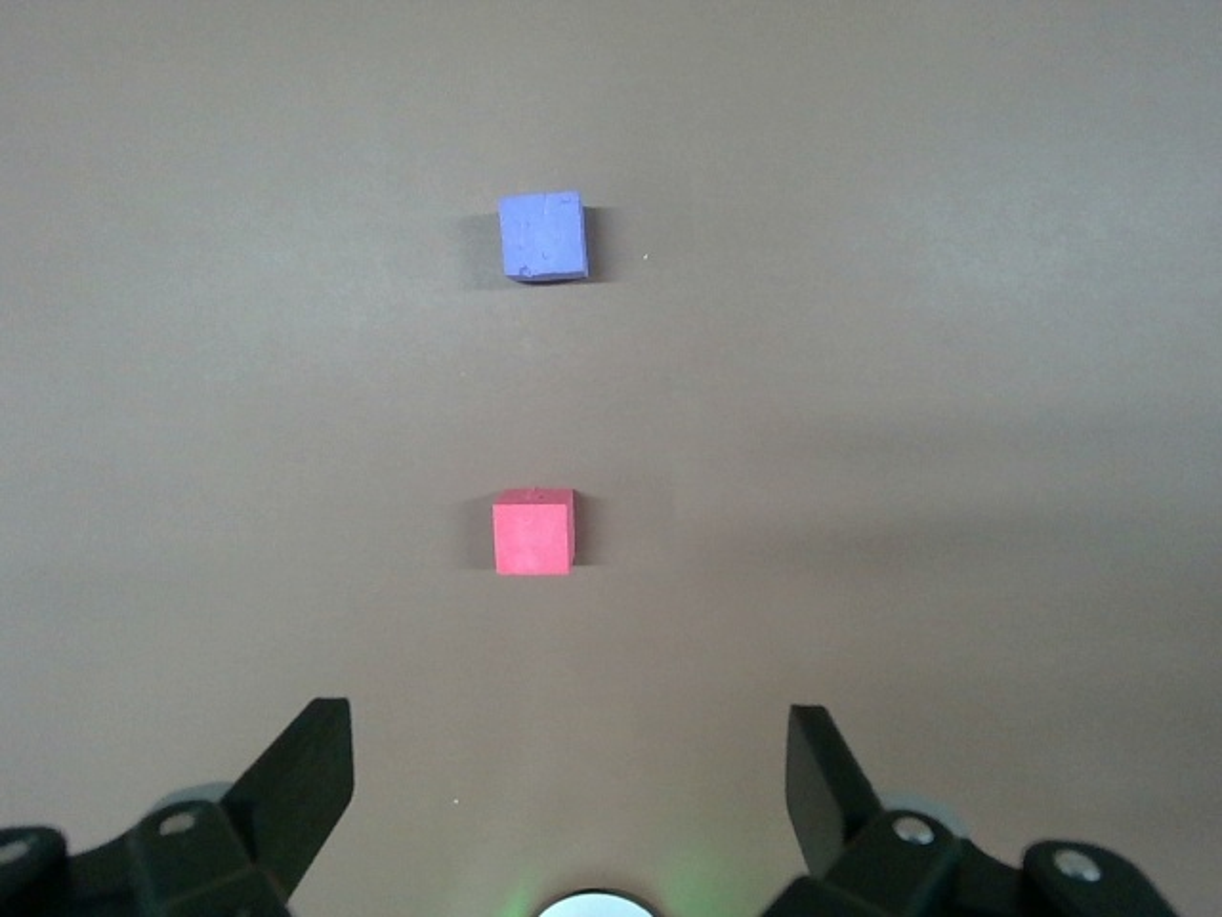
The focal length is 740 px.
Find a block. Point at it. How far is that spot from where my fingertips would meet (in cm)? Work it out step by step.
Where the fingertips would meet: pixel (570, 746), depth: about 16.4 cm
Block: pixel (541, 224), depth: about 56.0 cm
Forward = object depth - fingertip depth = 56.0 - 16.4 = 39.6 cm
Right of the fingertips: about -4.7 cm
Down from the fingertips: about -24.6 cm
Straight-line distance = sqrt(forward^2 + right^2 + down^2) = sqrt(39.6^2 + (-4.7)^2 + (-24.6)^2) = 46.9 cm
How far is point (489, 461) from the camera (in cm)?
65.0
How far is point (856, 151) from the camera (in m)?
0.600
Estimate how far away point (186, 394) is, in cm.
64.6
